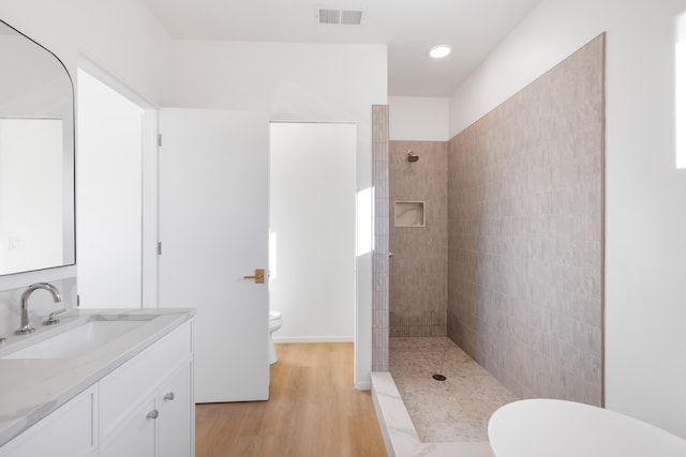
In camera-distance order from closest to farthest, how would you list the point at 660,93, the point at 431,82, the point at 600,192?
the point at 660,93, the point at 600,192, the point at 431,82

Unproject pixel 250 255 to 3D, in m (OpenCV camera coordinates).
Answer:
(-0.63, 0.18, 2.26)

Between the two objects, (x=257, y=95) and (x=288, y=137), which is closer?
(x=257, y=95)

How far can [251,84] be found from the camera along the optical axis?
2.41 meters

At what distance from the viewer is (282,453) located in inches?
69.7

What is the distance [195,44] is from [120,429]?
2.41 m

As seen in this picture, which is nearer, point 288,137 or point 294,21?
point 294,21

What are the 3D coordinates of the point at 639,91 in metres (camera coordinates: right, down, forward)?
(1.19, -0.55, 1.33)

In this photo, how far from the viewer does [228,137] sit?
224 cm

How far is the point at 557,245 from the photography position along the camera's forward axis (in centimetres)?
182

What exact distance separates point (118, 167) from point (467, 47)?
276 cm

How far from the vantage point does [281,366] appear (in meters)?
2.88

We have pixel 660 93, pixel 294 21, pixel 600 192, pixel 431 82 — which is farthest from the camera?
pixel 431 82

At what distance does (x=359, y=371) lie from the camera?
2.44 m

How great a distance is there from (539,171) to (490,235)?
0.72m

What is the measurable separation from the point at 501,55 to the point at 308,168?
6.34ft

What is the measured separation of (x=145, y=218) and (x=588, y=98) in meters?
2.63

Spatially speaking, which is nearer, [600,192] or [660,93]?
[660,93]

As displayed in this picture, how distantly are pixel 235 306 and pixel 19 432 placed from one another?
1651 mm

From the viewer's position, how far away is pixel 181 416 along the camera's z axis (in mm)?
1386

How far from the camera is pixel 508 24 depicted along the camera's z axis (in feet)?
7.25

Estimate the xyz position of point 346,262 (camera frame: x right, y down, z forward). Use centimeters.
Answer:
(4, 36, 351)

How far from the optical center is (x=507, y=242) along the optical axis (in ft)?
7.68
